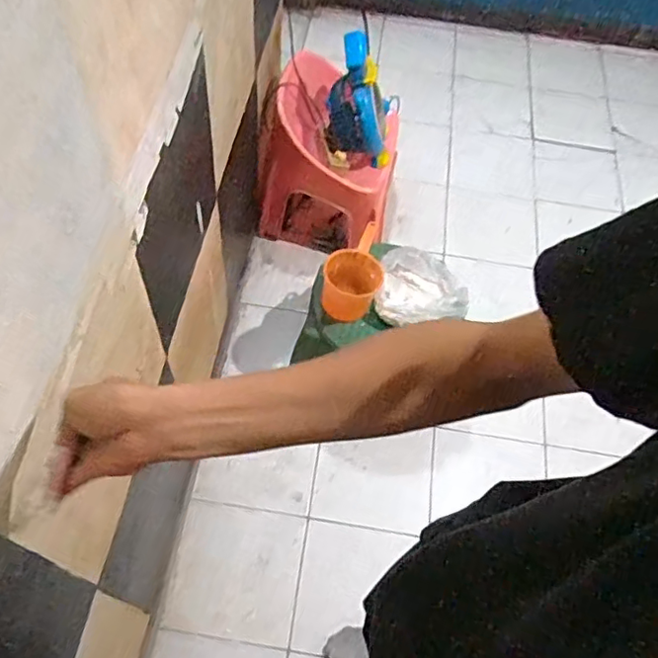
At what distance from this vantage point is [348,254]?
1302 millimetres

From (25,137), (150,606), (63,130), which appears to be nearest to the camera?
(25,137)

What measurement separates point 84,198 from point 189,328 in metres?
0.878

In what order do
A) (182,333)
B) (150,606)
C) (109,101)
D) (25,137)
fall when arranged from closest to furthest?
(25,137), (109,101), (150,606), (182,333)

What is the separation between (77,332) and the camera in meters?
0.625

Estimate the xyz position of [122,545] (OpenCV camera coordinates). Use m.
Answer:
(-0.441, 0.461, 1.192)

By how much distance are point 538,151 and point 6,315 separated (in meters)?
2.032

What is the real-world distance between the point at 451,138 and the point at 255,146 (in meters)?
0.916

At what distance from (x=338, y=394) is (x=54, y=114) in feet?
1.174

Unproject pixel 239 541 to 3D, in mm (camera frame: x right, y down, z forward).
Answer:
(-207, 489, 1298)

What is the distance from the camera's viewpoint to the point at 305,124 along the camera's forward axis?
155.2cm

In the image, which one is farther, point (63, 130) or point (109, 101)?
point (109, 101)

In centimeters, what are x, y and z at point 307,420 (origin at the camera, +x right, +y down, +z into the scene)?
(-1.7, 6.7, 42.0)

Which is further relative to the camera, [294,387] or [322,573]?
[322,573]

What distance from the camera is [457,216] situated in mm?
1933

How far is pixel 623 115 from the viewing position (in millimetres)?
2238

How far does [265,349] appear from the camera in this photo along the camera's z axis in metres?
1.573

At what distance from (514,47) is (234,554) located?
2186 mm

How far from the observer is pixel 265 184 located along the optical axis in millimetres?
1604

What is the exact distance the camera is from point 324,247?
179.7 centimetres

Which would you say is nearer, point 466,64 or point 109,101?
point 109,101

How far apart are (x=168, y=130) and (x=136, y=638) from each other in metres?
0.981

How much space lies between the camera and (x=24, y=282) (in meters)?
0.511
